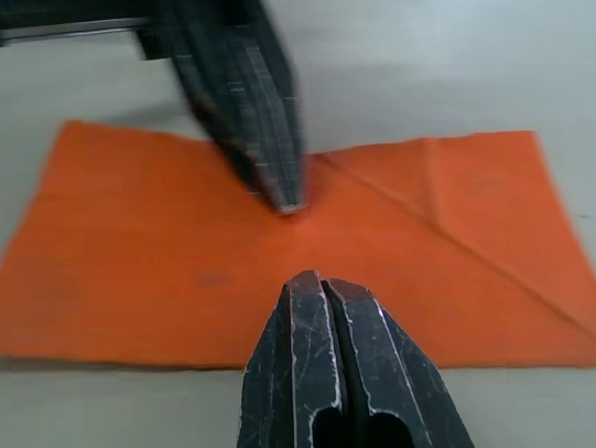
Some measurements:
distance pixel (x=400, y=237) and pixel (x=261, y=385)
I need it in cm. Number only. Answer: 8.0
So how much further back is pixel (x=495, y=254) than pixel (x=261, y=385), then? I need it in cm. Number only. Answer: 6.4
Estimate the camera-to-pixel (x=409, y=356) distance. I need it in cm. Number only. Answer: 6.7
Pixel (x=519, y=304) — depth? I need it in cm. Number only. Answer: 11.8
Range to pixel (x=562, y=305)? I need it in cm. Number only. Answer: 11.9
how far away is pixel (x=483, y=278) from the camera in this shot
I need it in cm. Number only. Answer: 12.2
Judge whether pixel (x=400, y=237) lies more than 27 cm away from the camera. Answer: No
